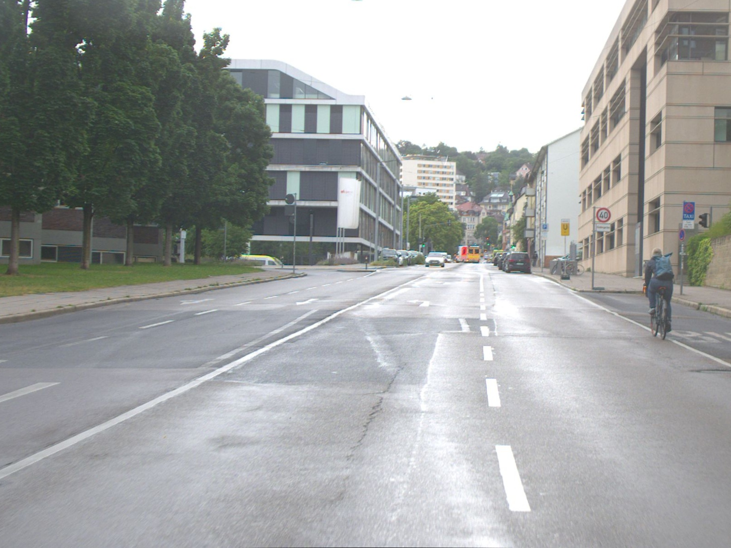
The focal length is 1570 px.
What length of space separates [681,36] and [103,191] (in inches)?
1138

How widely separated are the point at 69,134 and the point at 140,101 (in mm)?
11023

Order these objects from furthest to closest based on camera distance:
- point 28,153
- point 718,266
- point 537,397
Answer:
point 718,266, point 28,153, point 537,397

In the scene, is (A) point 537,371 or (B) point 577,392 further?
(A) point 537,371

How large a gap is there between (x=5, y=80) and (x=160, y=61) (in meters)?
21.3

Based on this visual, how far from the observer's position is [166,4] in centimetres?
6987

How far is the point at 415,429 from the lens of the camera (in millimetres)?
13143

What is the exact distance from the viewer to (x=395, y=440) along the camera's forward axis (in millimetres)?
12361

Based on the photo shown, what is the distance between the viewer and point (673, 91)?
255 feet

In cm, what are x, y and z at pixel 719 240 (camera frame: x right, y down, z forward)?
(1469, -138, 6487)

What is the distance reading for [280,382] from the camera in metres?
17.6

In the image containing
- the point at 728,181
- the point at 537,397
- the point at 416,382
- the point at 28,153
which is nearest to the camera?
the point at 537,397

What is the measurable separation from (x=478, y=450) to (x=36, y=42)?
47.0 m

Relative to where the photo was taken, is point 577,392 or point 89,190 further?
point 89,190

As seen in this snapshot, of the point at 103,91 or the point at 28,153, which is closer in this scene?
the point at 28,153

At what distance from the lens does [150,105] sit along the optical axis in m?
67.8

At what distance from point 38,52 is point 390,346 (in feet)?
118

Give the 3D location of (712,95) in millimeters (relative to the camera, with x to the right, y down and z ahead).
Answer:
(16549, -8453, 74703)

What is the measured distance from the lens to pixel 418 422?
13541 millimetres

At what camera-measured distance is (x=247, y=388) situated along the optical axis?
651 inches

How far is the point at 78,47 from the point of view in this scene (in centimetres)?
5711

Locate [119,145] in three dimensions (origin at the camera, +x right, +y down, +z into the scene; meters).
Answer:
(-10.48, -5.45, 66.82)

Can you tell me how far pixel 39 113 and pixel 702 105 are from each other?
110ft
